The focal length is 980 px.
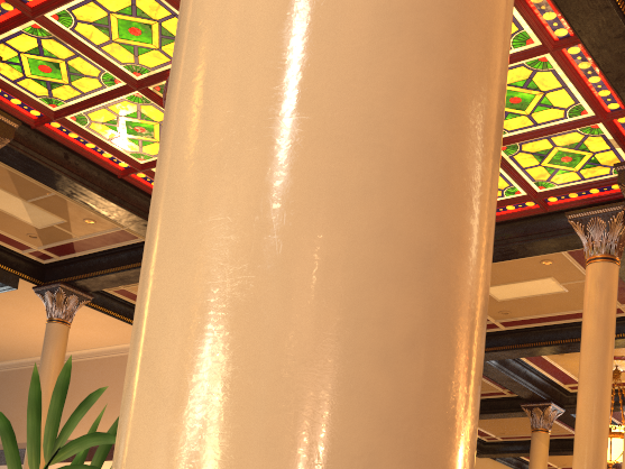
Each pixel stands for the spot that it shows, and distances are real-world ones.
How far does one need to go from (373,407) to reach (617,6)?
25.1ft

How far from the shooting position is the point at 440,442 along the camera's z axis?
0.83 m

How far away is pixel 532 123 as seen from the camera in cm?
1004

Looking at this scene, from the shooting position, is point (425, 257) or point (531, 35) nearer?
point (425, 257)

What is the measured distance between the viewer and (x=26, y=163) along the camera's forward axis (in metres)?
11.3

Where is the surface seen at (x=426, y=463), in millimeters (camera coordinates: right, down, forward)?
(100, 192, 810)

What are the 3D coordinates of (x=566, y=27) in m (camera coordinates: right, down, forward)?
(2.06, -1.65, 8.65)

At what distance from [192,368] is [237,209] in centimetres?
14

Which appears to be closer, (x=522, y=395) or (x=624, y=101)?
(x=624, y=101)

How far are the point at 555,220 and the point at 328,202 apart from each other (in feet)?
36.8

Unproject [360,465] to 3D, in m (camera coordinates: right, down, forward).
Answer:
(0.04, 0.18, 0.78)

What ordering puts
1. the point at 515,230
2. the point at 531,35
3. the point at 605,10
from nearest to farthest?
the point at 605,10 < the point at 531,35 < the point at 515,230

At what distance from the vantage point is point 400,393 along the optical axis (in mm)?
813

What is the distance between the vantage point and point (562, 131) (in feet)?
32.8

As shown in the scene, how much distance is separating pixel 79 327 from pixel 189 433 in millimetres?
18203

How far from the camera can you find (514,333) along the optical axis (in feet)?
51.6

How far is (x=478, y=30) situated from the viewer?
38.8 inches

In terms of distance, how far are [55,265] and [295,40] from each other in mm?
14605

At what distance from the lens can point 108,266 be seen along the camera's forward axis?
14.4 metres

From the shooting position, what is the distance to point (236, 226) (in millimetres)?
862

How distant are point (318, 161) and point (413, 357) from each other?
7.3 inches

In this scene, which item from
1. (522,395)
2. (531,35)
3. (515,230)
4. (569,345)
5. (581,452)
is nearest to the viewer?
(531,35)

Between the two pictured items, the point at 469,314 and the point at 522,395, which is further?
the point at 522,395
